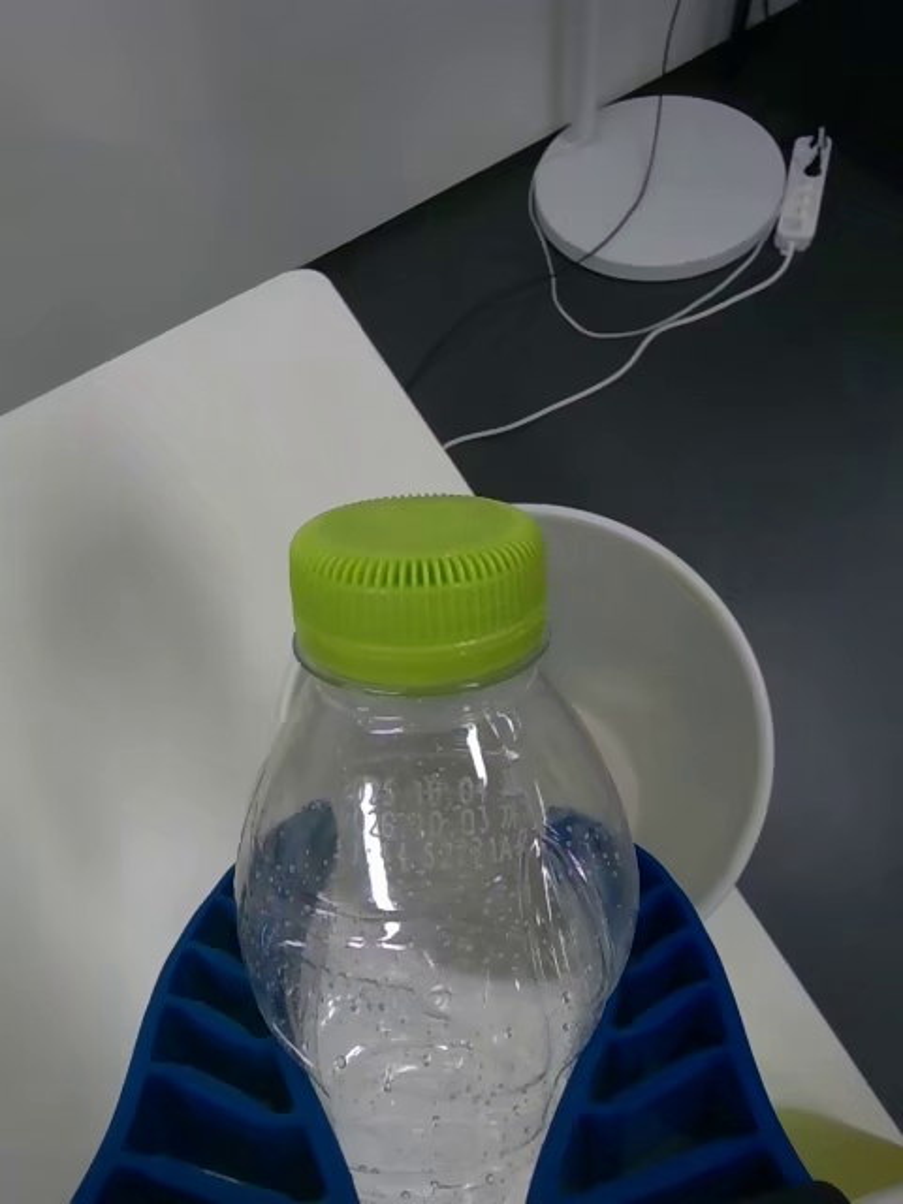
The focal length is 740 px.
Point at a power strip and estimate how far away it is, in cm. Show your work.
Pixel: (807, 166)
Edges: (784, 190), (823, 198)
Size in pixels = sqrt((823 - 784)^2 + (198 - 190)^2) = 40 px
True size: about 8.4 cm
Distance from the camera = focal length * true size / size in pixels = 740 * 8.4 / 40 = 155.4 cm
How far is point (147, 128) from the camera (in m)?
1.347
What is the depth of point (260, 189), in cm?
156.1
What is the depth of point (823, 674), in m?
1.252
